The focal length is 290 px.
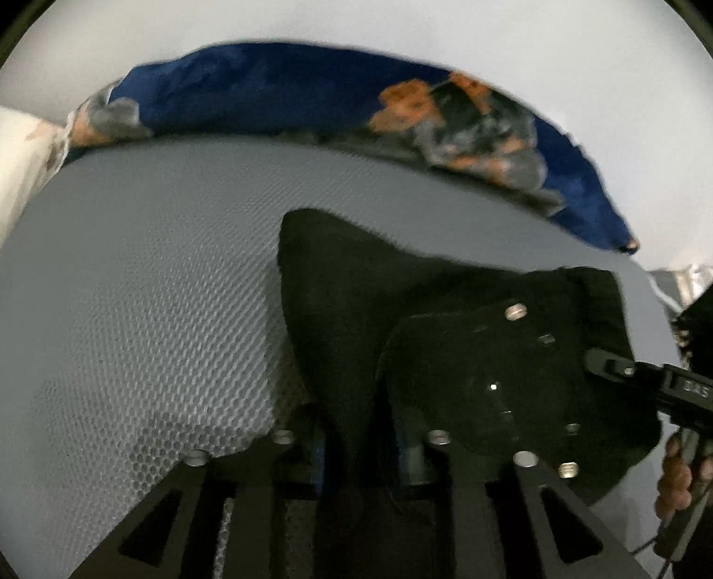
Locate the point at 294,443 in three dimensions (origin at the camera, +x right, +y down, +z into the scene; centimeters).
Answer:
(-2.0, 4.9, 8.1)

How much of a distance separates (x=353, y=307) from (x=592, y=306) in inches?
7.14

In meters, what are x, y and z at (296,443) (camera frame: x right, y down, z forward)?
(-0.019, 0.049, 0.082)

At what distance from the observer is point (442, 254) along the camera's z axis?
23.7 centimetres

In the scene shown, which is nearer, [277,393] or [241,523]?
[241,523]

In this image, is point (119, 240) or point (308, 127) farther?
point (308, 127)

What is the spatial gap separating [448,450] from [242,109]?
31.0 centimetres

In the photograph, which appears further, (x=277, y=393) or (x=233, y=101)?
(x=233, y=101)

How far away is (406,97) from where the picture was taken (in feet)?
0.787

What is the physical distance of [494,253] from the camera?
26.2 cm

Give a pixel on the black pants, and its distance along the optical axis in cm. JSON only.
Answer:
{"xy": [357, 309], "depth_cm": 13.3}

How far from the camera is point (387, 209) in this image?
252 mm

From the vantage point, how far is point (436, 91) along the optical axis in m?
0.240

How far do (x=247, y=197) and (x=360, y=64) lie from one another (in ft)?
0.564

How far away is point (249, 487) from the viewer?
2.37 inches

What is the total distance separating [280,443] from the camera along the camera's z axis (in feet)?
0.266

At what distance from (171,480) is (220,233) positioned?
17.1cm

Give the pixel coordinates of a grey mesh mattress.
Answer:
[147,295]

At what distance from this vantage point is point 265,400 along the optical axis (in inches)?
5.50

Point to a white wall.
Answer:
(357, 18)
